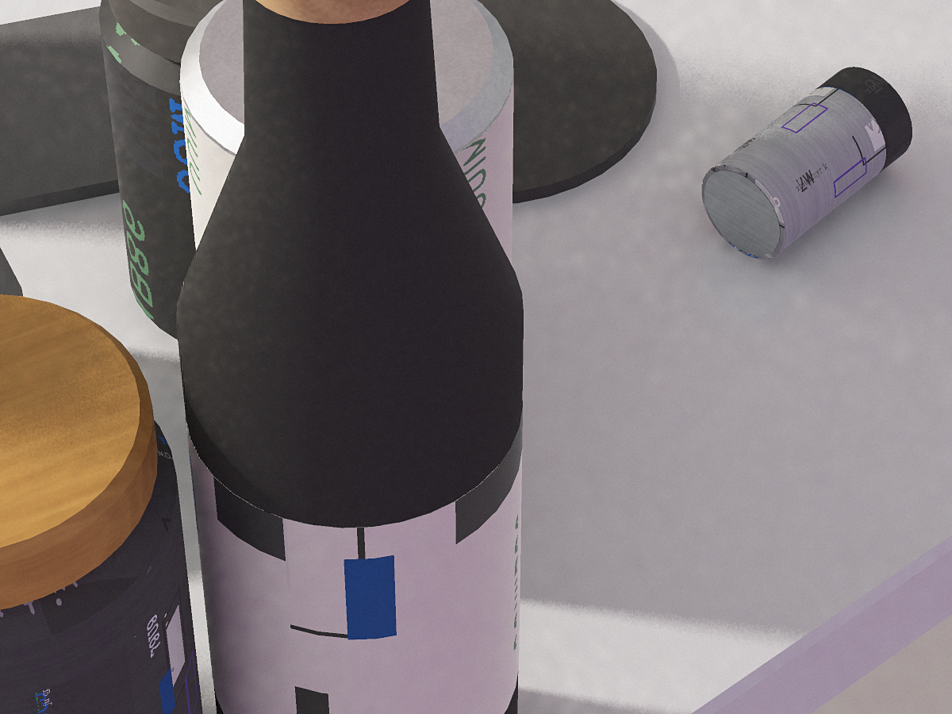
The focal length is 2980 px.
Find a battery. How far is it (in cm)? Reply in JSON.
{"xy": [807, 163], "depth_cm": 70.9}
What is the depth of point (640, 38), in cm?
77.1
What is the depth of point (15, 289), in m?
0.65
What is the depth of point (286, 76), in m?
0.46
